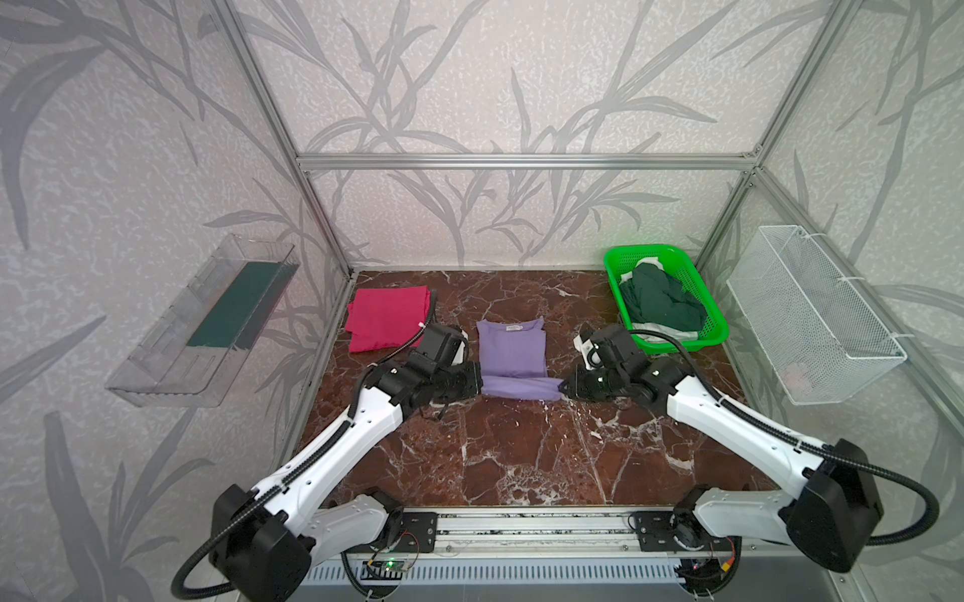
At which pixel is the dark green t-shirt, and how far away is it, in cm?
(651, 291), 102.4 cm
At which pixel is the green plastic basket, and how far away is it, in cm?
(716, 333), 100.2 cm
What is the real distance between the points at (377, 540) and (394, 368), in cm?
32.7
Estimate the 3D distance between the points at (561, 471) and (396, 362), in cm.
48.8
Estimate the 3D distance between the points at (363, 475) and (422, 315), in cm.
44.3
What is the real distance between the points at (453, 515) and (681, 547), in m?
0.461
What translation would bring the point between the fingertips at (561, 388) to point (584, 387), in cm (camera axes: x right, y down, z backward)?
3.2, -2.3, 9.6
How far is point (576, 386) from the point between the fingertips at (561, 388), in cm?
10.9
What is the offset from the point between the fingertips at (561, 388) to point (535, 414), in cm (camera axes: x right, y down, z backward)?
-4.7, 9.1, -11.1
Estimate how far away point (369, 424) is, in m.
0.488
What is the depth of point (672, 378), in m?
0.566
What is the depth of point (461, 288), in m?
1.198
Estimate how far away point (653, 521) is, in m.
0.759
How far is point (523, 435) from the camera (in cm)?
88.5
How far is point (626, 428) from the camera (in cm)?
89.7
